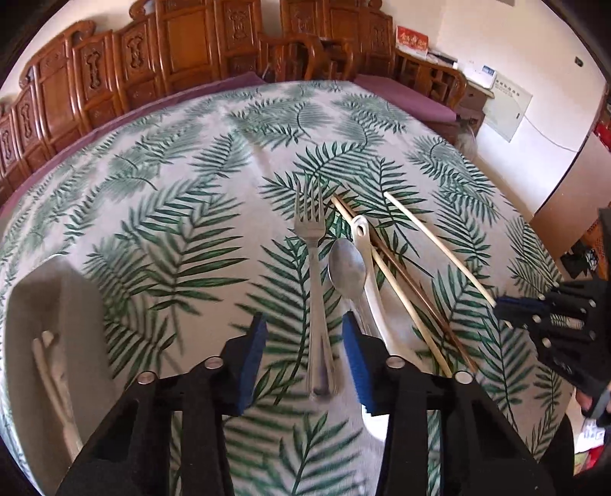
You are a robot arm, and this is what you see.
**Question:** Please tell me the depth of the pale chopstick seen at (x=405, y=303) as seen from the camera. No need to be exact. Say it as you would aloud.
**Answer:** Seven inches.

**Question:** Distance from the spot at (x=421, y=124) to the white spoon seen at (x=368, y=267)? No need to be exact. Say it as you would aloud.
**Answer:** Fifteen inches.

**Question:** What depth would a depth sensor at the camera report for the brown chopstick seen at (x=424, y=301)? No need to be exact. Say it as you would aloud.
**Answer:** Seven inches.

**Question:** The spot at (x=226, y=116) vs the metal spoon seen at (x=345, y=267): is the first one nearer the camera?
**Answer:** No.

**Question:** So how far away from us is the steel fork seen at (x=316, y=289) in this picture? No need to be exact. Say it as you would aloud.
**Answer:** Seven inches.

